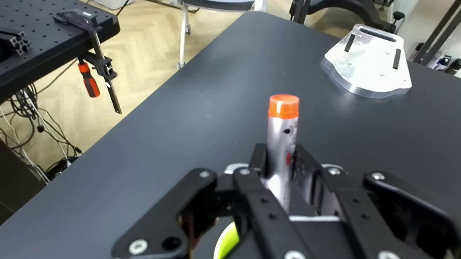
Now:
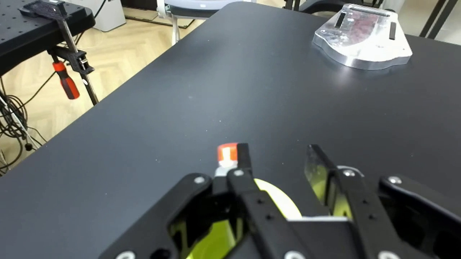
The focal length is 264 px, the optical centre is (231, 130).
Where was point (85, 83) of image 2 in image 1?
[108, 86]
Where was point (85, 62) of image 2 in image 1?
[110, 68]
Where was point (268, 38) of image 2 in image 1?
[281, 56]
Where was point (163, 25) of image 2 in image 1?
[172, 7]
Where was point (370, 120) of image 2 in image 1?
[365, 150]
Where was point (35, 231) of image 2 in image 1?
[81, 235]
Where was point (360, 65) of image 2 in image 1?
[362, 93]
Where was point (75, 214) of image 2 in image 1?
[113, 222]
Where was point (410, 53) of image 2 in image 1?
[409, 85]
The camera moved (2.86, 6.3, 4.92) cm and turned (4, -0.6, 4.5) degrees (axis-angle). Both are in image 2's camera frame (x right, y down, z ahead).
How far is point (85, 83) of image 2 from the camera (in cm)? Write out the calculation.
In image 1: (108, 86)
Lens distortion: small
Corrected for the turn = (108, 86) rotated by (-4, 0.6, -4.5) degrees = (110, 114)
Shift in y = 114 - 83 = 31 px
Pixels from centre = 114 - 130 = -16 px
Depth = (focal length × move down - pixels from centre × move ahead) / shift = (264 × 6.3 - (-16) × 4.92) / 31 = (1663.2 - (-78.72)) / 31 = 1741.92 / 31 = 56.2 cm
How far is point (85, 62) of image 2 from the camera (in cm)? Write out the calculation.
In image 1: (110, 68)
Lens distortion: small
Corrected for the turn = (110, 68) rotated by (-4, 0.6, -4.5) degrees = (111, 97)
Shift in y = 97 - 62 = 35 px
Pixels from centre = 97 - 130 = -33 px
Depth = (focal length × move down - pixels from centre × move ahead) / shift = (264 × 6.3 - (-33) × 4.92) / 35 = (1663.2 - (-162.36)) / 35 = 1825.56 / 35 = 52.2 cm
